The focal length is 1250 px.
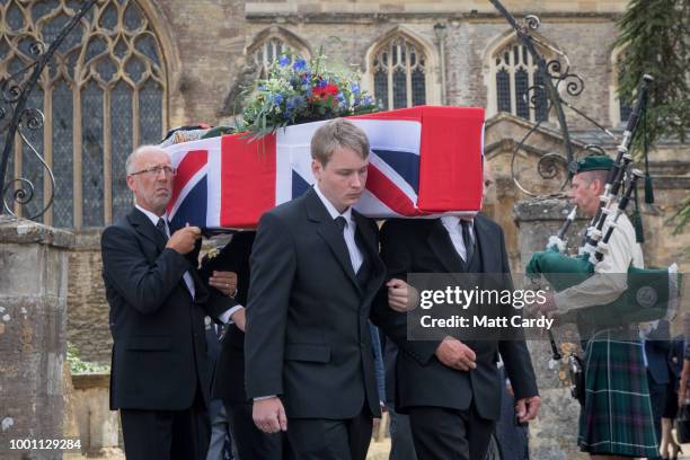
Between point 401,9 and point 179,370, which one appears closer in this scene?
point 179,370

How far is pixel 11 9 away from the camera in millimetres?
22906

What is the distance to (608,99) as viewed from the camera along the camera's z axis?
40.2 m

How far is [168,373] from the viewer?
21.3ft

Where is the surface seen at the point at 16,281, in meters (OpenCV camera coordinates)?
(-2.39, 0.37, 9.05)

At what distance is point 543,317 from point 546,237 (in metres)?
2.81

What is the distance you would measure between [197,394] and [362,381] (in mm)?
1316

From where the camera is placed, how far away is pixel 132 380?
21.2 feet

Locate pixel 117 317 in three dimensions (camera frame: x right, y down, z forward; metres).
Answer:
(-1.21, 0.47, 6.66)

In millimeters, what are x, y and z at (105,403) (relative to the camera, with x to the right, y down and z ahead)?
(-2363, 1707, 12297)

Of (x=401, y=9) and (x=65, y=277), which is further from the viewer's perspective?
(x=401, y=9)

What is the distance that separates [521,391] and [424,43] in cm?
3416

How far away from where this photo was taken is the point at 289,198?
6.71 meters

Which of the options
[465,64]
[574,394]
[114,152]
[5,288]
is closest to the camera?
[574,394]

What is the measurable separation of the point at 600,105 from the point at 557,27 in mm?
2898

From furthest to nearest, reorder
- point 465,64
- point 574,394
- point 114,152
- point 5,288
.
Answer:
1. point 465,64
2. point 114,152
3. point 5,288
4. point 574,394

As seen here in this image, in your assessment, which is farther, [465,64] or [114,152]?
[465,64]

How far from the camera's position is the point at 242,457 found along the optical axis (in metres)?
6.93

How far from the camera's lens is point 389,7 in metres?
40.0

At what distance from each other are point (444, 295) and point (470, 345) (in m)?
0.28

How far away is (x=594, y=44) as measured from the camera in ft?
133

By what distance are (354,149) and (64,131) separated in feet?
60.2

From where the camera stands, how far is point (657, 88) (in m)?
23.4
